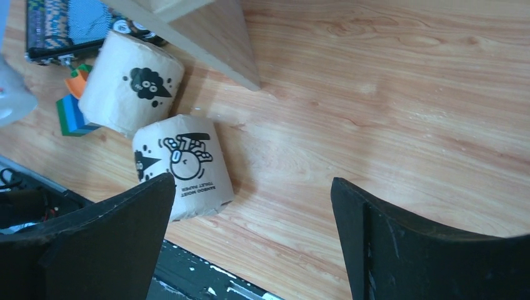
<question>Compute the lateral displacement of the roll at [125, 101] from the center of the fingertips. [meters]</question>
<answer>Should be 0.168 meters to the left.</answer>
<question>how far forward must the claw go to be level with the roll at [125, 101]
[meters]</question>
<answer>Around 0.180 meters forward.</answer>
